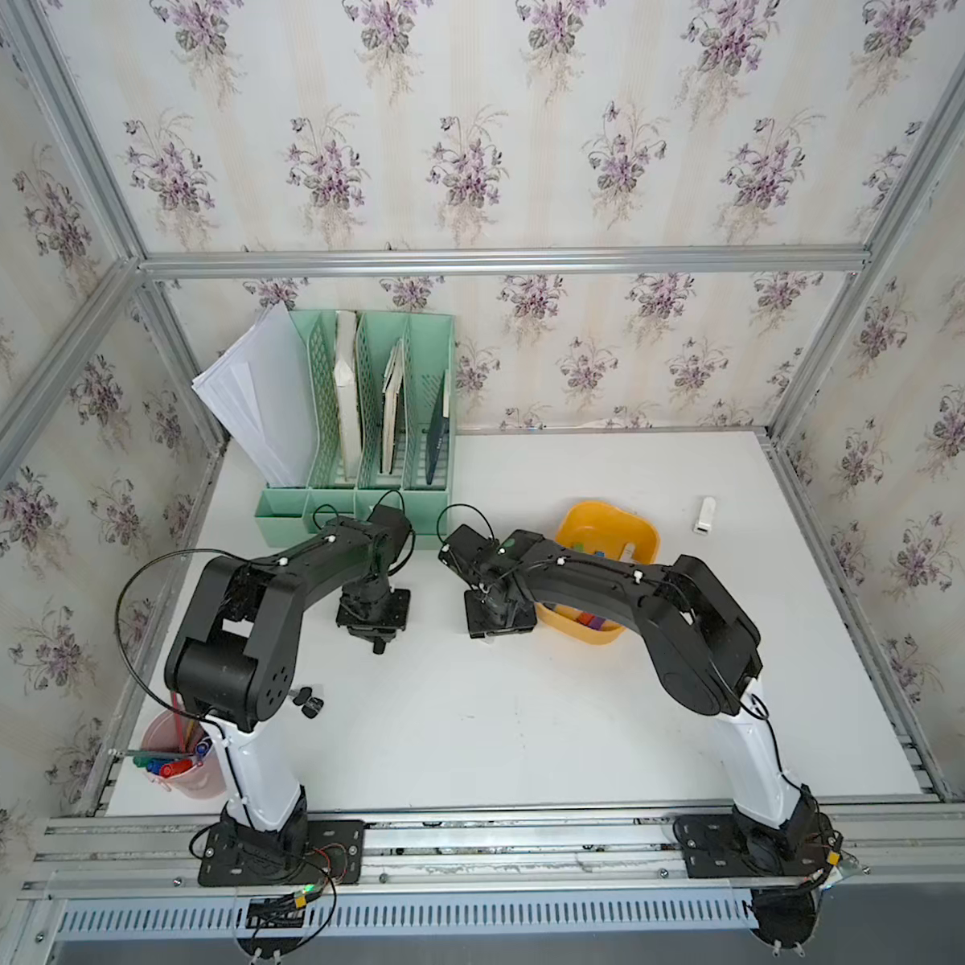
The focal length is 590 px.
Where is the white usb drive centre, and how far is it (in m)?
(470, 652), 0.924 m
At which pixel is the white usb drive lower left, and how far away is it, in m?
(376, 708), 1.026 m
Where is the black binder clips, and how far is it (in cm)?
(312, 708), 85.8 cm
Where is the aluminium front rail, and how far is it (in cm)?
(451, 857), 75.5 cm
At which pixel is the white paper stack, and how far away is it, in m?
(264, 390), 0.965 m
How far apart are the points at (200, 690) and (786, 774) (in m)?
0.584
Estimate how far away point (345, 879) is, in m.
0.722
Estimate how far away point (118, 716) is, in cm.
90.7
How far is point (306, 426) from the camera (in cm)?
109.3
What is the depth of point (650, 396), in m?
1.229
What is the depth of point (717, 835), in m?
0.756
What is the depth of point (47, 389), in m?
0.732
